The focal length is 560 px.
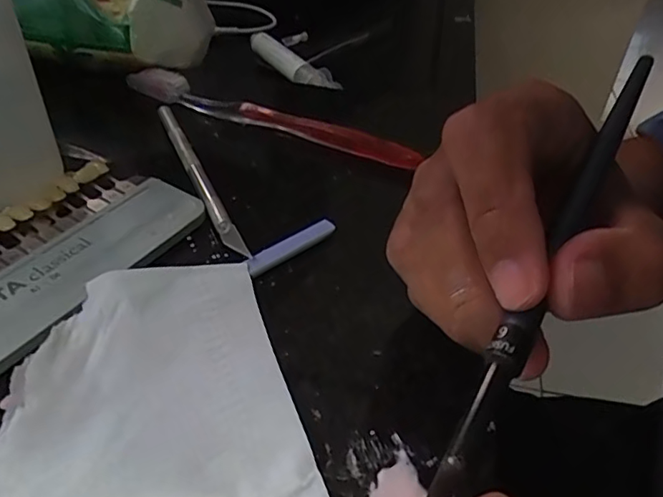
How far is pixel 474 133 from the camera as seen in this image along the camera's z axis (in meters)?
0.135

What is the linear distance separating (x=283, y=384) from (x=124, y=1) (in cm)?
26.3

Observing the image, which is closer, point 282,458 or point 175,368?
point 282,458

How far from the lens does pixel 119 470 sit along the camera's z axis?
6.39 inches

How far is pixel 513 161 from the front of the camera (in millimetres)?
132

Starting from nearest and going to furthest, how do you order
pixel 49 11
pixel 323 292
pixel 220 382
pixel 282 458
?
pixel 282 458, pixel 220 382, pixel 323 292, pixel 49 11

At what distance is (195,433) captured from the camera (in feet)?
0.574

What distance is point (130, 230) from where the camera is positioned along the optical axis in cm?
23.9

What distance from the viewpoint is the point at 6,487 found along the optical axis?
0.157 meters

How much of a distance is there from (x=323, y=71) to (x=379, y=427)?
0.274 m

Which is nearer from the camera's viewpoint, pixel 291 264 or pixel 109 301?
pixel 109 301

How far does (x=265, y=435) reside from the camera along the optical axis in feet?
0.570

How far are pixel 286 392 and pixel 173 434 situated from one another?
38 millimetres

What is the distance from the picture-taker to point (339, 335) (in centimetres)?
21.1

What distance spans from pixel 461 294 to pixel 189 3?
0.977 feet

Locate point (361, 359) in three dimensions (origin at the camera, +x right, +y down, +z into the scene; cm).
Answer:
(1.1, 4.0, 20.2)

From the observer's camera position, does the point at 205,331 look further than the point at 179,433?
Yes

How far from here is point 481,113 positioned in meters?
0.135

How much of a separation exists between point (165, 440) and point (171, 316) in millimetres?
49

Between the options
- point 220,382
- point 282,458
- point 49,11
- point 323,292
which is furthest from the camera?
point 49,11

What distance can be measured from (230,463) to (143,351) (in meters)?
0.054

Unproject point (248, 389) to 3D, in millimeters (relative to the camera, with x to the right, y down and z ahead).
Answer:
(-28, 48, 189)

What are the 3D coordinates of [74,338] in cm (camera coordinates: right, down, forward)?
(-8.9, 3.1, 19.4)
